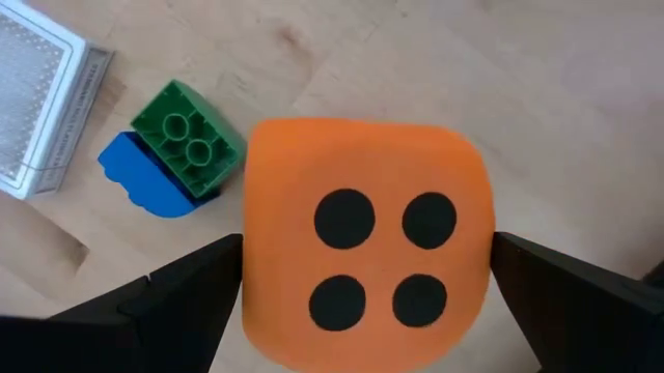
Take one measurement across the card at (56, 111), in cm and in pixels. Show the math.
Actual size ≈ 8.7 cm
Endpoints: (56, 23), (56, 190)
Size in pixels = 190 − 23 = 167 px
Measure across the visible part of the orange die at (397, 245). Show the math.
Actual size ≈ 6.9 cm
Endpoints: (244, 244), (491, 247)
Size in pixels = √((491 − 244)² + (247 − 244)²) = 247 px
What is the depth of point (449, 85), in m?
0.158
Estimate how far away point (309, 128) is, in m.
0.083
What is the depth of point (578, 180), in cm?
16.1
